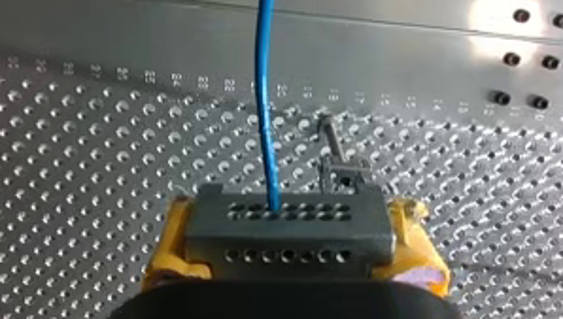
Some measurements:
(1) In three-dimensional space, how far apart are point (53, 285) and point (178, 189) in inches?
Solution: 6.0 inches
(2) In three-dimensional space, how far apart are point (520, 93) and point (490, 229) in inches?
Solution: 4.7 inches
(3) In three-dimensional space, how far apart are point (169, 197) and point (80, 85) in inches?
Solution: 4.5 inches
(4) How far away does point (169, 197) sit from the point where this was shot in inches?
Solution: 19.3 inches
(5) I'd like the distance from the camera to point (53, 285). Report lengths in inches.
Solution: 20.5 inches
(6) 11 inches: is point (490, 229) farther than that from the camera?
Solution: yes
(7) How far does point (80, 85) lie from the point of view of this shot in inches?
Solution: 18.2 inches
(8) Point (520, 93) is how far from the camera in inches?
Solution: 17.9 inches
